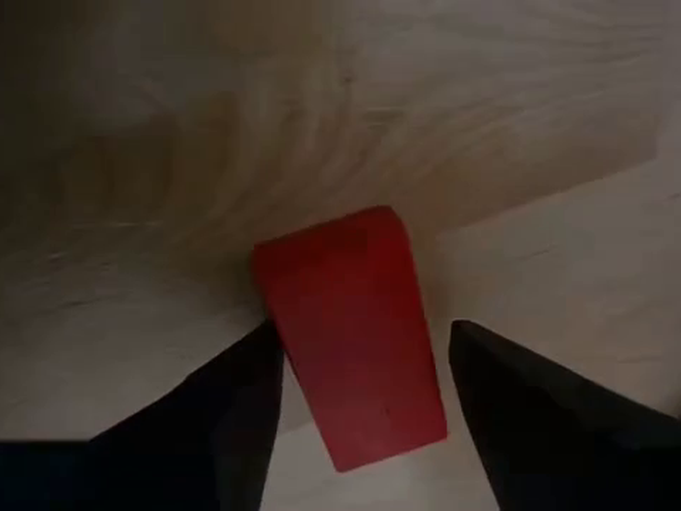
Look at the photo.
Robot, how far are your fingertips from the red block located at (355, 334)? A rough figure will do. 2 cm
